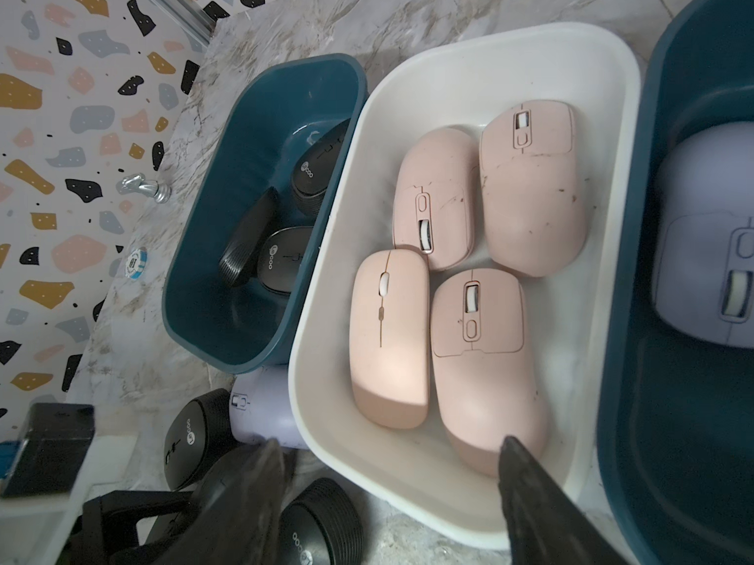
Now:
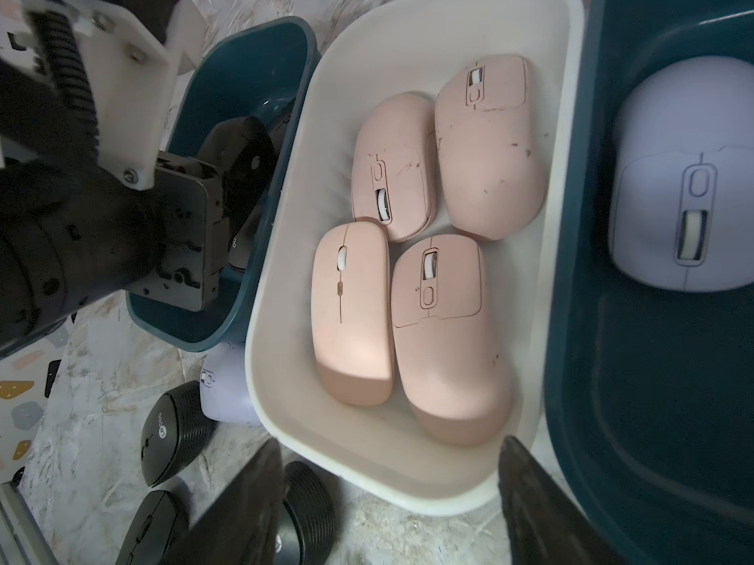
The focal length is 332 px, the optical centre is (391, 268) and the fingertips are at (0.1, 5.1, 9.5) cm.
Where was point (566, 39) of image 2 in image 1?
[620, 98]
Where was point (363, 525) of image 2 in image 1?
[390, 547]
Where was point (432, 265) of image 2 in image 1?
[474, 299]
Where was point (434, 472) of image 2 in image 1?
[467, 500]
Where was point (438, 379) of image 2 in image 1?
[476, 410]
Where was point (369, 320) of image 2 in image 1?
[408, 347]
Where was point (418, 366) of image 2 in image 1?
[457, 396]
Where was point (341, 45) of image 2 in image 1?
[392, 82]
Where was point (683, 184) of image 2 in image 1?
[730, 245]
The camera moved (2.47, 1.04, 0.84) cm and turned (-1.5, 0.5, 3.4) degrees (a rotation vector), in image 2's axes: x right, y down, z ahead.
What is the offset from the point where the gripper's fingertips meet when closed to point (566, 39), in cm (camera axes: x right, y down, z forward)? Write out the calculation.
Match in image 1: (620, 98)
Lens distortion: small
Without the rotation = (620, 98) rotated by (1.5, -0.5, -3.4) degrees = (608, 75)
Parallax in x = 608 − 566 = 42 px
Pixels from centre = 608 − 391 = 217 px
Depth = (focal length × move right − pixels from centre × move ahead) / parallax = (332 × 2.47 − 217 × 0.84) / 42 = (820.04 − 182.28) / 42 = 637.76 / 42 = 15.2 cm
Right of the camera ≈ 8.1 cm
Down from the camera ≈ -9.8 cm
From the fingertips = (right, down, depth) − fingertips = (8.1, -9.8, 15.2) − (0.1, 5.1, 9.5) = (8.0, -14.9, 5.7) cm
Is that point where the fingertips would close? no
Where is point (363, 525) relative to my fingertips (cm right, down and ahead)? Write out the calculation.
Match in image 1: (390, 547)
Lens distortion: small
Without the rotation = (390, 547) rotated by (1.5, -0.5, -3.4) degrees = (403, 532)
Parallax in x = 403 − 363 = 40 px
Pixels from centre = 403 − 391 = 12 px
Depth = (focal length × move right − pixels from centre × move ahead) / parallax = (332 × 2.47 − 12 × 0.84) / 40 = (820.04 − 10.08) / 40 = 809.96 / 40 = 20.2 cm
Right of the camera ≈ -1.7 cm
Down from the camera ≈ 14.7 cm
From the fingertips = (right, down, depth) − fingertips = (-1.7, 14.7, 20.2) − (0.1, 5.1, 9.5) = (-1.8, 9.6, 10.7) cm
Is that point where the fingertips would close? no
